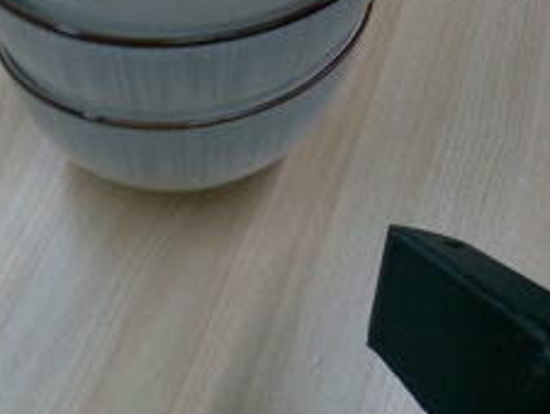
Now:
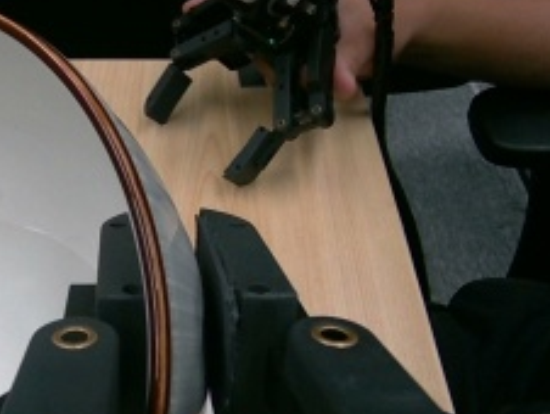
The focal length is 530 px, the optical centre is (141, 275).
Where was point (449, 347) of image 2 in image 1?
out of view
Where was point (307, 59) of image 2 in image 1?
out of view
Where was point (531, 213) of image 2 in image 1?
out of view
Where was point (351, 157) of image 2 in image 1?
out of view
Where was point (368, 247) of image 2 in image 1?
out of view
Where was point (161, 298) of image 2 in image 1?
moved
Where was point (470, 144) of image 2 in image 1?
out of view
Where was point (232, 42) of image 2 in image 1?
out of view
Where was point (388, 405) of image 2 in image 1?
on the gripper
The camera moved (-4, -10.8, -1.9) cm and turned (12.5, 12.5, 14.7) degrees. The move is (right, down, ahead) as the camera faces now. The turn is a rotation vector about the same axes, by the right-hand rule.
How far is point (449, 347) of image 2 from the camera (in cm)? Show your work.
Match in image 1: out of view, so can't triangulate
Estimated depth ≈ 37.6 cm
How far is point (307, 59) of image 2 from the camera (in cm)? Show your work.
Match in image 1: out of view, so can't triangulate
Estimated depth ≈ 31.5 cm
